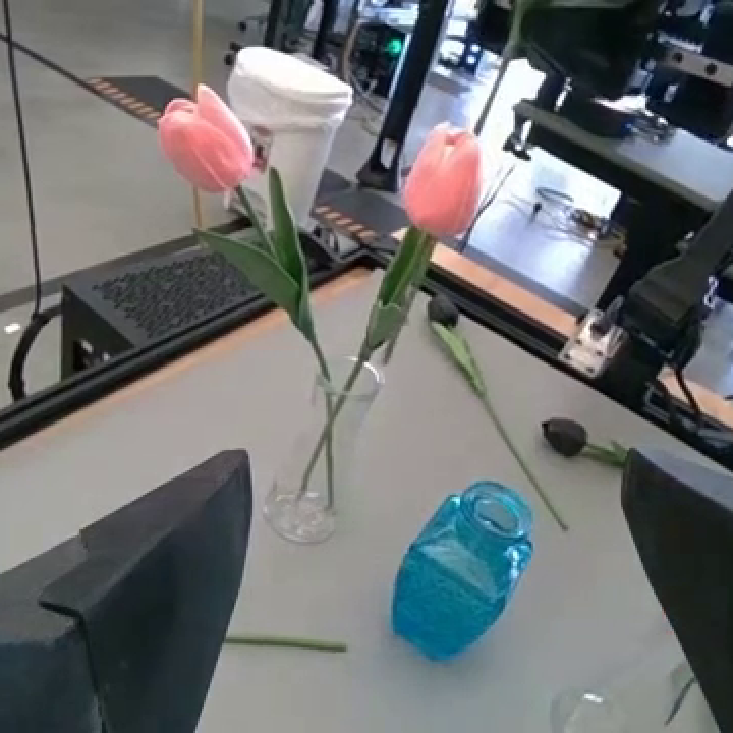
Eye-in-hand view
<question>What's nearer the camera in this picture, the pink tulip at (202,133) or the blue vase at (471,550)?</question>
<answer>That's the pink tulip.</answer>
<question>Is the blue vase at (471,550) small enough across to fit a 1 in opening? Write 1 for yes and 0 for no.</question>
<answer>0</answer>
